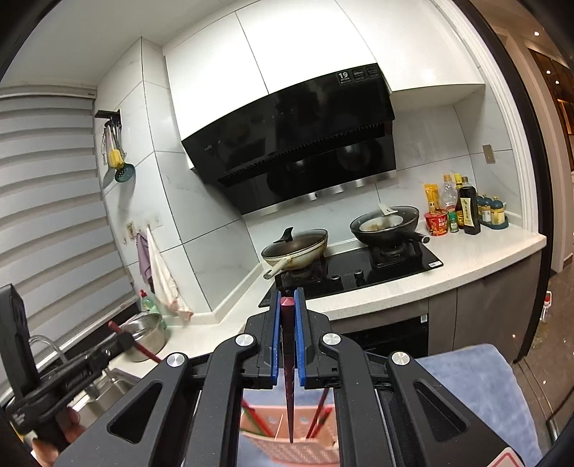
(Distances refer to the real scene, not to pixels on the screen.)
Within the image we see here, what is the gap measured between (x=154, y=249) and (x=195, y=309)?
309mm

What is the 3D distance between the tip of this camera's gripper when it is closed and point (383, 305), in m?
0.641

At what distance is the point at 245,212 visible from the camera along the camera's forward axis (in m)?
1.248

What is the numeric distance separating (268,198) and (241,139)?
0.392m

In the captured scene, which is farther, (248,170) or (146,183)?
(248,170)

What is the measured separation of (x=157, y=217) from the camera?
79.2 cm

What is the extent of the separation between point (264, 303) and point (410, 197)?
936 millimetres

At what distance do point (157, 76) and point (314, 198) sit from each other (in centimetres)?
108.0

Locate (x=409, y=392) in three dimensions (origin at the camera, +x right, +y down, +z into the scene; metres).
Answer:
(0.035, 0.043, 0.045)

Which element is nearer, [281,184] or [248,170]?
[248,170]

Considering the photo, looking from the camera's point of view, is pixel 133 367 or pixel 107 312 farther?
pixel 107 312

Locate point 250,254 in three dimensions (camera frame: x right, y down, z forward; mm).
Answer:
(-223, 78, 1311)

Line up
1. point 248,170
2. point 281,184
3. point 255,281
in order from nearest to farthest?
point 248,170, point 281,184, point 255,281

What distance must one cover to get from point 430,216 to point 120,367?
1585 millimetres

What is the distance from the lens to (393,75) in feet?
1.980

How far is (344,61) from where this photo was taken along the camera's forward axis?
2.076ft

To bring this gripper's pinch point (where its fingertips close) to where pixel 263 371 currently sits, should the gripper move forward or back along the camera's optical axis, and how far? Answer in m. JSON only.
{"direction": "back", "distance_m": 0.064}

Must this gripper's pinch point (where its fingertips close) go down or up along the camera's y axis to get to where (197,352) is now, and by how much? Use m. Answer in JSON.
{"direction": "down", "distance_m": 0.356}

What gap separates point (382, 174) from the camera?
1.033 m

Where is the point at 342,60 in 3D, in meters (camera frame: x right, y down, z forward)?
(0.208, -0.700, 0.633)

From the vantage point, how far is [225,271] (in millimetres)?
1029

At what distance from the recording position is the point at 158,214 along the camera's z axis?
788 mm

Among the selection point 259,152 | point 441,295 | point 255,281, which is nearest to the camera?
point 441,295

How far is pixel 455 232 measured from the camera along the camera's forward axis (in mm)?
886

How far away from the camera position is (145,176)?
2.487 feet

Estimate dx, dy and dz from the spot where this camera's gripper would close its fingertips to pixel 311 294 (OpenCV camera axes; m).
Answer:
(0.092, 0.172, 0.733)

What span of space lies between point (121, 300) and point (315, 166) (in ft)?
3.899
